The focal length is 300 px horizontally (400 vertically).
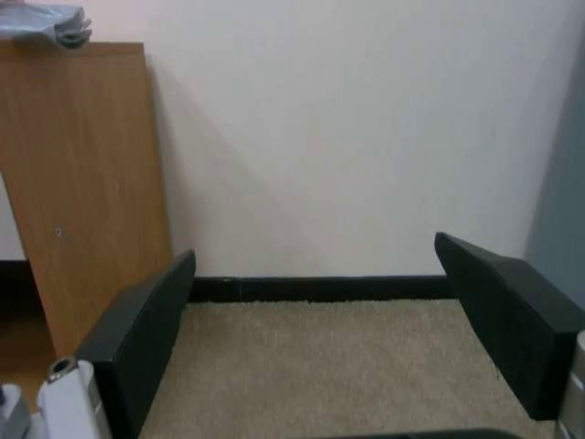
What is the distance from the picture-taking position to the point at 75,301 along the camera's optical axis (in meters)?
0.379

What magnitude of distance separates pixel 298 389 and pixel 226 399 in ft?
0.441

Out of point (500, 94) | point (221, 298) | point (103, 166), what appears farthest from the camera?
point (221, 298)

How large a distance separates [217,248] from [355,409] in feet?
1.290

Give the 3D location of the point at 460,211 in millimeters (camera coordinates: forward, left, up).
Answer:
(678, -385, 16)

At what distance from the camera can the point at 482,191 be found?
2.177ft

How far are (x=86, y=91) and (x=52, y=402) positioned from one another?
0.433m

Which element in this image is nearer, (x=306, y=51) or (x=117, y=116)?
(x=117, y=116)

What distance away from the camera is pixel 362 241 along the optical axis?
0.699 m

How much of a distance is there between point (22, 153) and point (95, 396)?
33.7 cm

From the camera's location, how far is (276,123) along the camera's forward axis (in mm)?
612

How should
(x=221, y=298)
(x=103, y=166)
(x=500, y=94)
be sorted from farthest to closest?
(x=221, y=298) → (x=500, y=94) → (x=103, y=166)

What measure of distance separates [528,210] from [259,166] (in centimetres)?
62.1

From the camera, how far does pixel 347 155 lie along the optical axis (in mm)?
634

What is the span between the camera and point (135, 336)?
0.082 meters

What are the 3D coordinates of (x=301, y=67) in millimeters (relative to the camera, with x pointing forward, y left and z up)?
(580, -18, 225)

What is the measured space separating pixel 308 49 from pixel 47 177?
44.2 centimetres

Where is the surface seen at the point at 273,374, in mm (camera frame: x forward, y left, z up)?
(585, 37, -227)

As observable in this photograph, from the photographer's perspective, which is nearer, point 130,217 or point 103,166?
point 103,166

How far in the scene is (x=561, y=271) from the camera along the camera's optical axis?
0.602 metres

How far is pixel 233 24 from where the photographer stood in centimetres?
55.5

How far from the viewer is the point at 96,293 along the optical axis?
42.0 cm

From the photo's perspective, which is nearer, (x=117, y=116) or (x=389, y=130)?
(x=117, y=116)
